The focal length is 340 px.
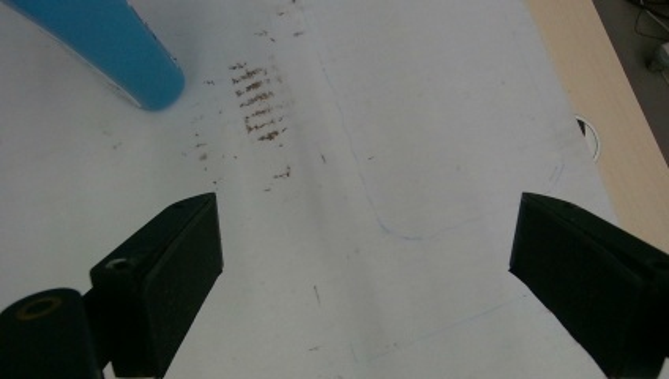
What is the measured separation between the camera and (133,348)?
0.210 ft

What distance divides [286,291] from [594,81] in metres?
0.345

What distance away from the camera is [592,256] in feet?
0.221

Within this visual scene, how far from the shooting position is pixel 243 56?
28.7 cm

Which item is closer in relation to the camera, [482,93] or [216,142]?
[216,142]

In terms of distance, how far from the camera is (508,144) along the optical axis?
0.963 ft

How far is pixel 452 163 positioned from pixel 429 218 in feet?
0.167

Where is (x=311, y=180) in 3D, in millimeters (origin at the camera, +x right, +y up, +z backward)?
(-18, 7, -275)

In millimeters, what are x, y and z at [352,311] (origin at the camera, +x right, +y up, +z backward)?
(14, -94, -261)

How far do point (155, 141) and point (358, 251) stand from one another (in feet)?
0.599

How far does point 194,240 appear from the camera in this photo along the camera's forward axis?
8.0 cm

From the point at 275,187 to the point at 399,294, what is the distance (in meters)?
0.129

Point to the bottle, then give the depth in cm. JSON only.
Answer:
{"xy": [119, 48], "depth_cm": 19.2}

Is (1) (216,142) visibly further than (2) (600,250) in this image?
Yes

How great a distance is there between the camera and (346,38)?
0.297 metres

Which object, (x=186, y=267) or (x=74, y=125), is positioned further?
(x=74, y=125)

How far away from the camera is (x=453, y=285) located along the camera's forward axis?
271 millimetres

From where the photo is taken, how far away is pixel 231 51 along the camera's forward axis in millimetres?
286
